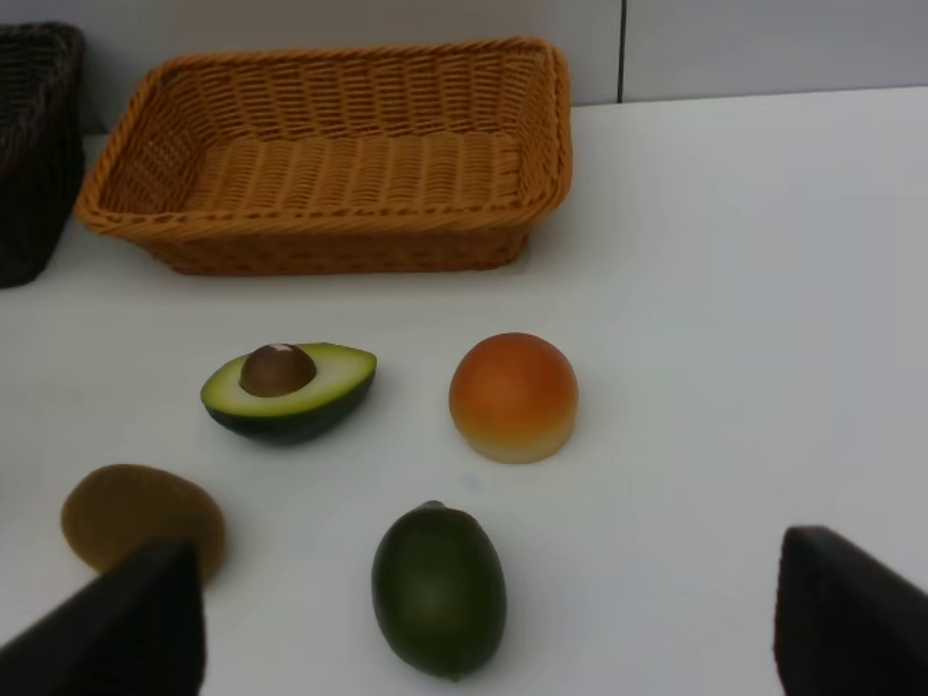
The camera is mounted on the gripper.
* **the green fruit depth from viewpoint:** 35.1cm
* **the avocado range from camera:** 44.9cm
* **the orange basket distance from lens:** 66.0cm
